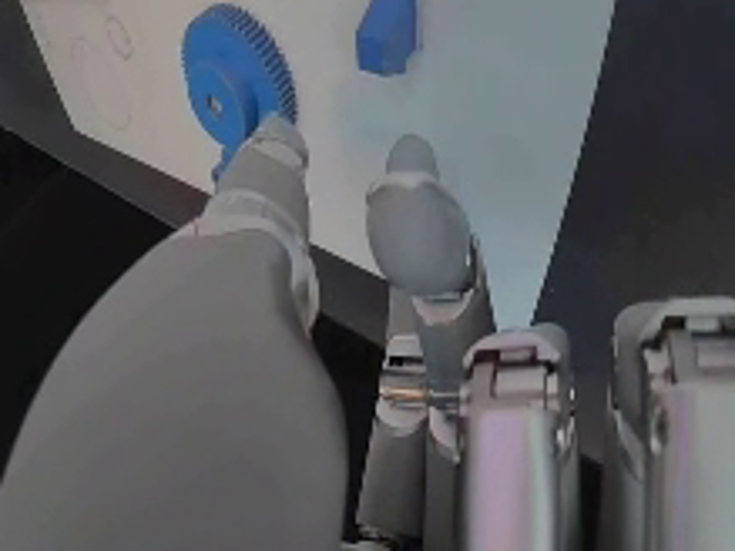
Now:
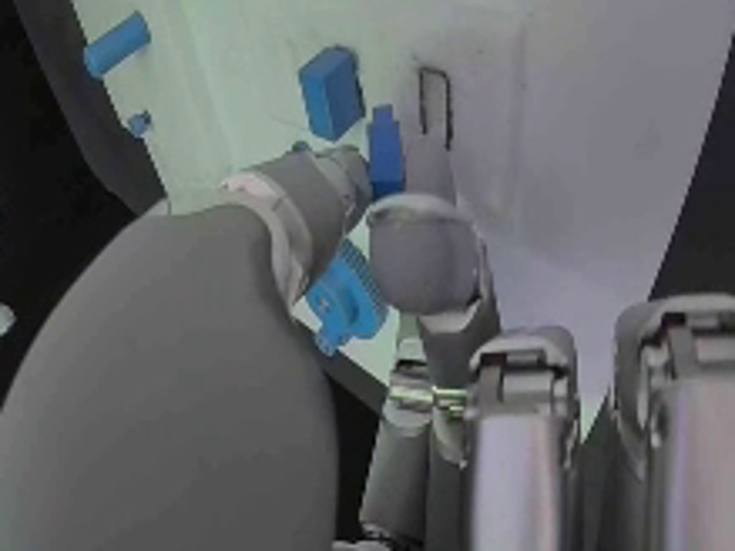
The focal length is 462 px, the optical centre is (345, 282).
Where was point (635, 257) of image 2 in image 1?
out of view
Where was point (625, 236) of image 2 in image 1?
out of view
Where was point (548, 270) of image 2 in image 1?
out of view
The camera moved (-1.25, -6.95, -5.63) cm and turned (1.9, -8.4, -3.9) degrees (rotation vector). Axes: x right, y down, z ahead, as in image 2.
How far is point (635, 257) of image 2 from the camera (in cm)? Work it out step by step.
Same point in image 1: out of view, so can't triangulate
Depth: about 12.8 cm
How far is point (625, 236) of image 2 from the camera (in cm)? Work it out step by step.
Same point in image 1: out of view, so can't triangulate
Depth: about 12.7 cm
